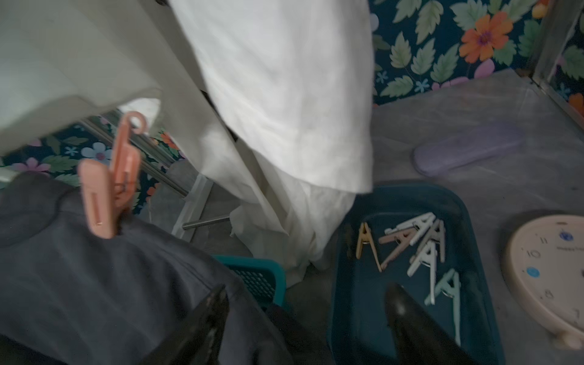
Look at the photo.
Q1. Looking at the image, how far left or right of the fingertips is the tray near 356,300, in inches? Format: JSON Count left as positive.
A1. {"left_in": -3.1}

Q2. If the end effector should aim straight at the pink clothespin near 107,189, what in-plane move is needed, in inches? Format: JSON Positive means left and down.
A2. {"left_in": 4.7, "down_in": -1.0}

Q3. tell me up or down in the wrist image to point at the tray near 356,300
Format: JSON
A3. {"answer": "down"}

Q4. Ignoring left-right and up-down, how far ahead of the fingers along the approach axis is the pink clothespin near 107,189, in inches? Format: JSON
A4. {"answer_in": 1.8}

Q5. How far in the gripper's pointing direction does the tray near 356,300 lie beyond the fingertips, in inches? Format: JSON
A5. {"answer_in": 5.3}

